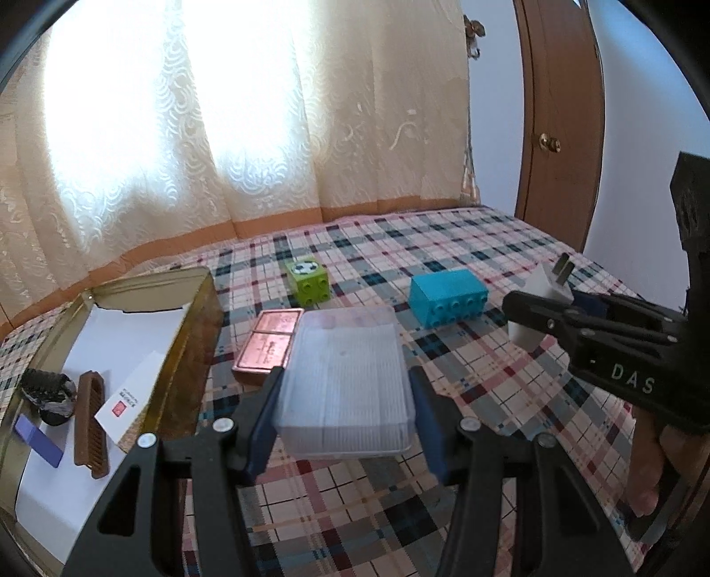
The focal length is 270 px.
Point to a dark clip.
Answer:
(46, 391)

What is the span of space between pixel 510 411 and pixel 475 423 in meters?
0.113

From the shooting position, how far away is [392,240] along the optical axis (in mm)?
381

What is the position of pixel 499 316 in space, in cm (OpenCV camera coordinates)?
(15.0, 1.2, 23.6)

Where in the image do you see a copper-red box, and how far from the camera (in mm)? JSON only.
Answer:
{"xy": [268, 346], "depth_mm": 194}

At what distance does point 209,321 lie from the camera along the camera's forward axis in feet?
0.688

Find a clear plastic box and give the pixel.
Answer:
(346,381)

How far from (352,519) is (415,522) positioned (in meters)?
0.034

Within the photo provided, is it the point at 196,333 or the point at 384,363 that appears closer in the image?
the point at 384,363

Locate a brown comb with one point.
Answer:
(90,426)

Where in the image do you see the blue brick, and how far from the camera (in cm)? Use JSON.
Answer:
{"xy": [448, 297], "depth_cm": 21.2}

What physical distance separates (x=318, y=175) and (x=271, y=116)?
0.125m

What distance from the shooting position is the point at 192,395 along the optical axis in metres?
0.159

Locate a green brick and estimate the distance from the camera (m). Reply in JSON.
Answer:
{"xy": [308, 282], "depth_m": 0.247}

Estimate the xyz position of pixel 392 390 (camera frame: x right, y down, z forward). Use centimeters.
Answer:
(1.7, 3.3, 9.9)

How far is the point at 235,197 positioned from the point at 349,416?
1.249 ft

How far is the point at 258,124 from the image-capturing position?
30.3 centimetres

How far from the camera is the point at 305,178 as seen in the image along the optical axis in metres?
0.384

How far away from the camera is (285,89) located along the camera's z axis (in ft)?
0.922

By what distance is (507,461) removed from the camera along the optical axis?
2.38 inches

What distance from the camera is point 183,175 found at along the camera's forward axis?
30.2 centimetres

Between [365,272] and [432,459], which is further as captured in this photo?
[365,272]

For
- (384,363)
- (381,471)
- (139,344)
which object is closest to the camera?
(384,363)
